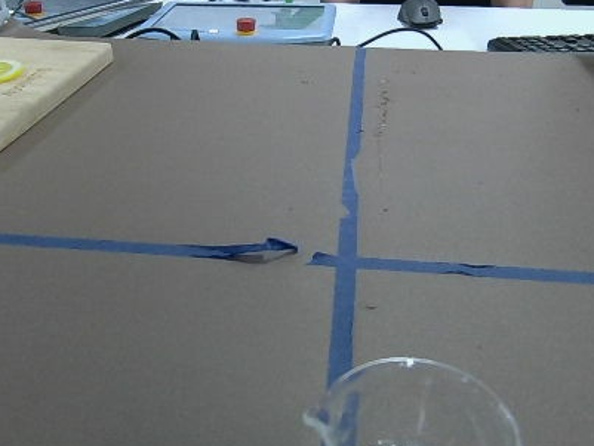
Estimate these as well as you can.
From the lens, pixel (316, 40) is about 100.3 centimeters away.
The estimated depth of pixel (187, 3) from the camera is 118.2 centimeters.
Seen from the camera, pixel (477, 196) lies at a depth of 41.9 centimeters.
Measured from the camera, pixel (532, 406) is 26.7 centimeters away.
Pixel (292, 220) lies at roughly 38.8 centimeters from the camera.
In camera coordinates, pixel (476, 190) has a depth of 42.5 centimeters.
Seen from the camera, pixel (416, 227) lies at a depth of 38.5 centimeters.
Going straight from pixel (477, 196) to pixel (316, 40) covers 64.1 centimeters.
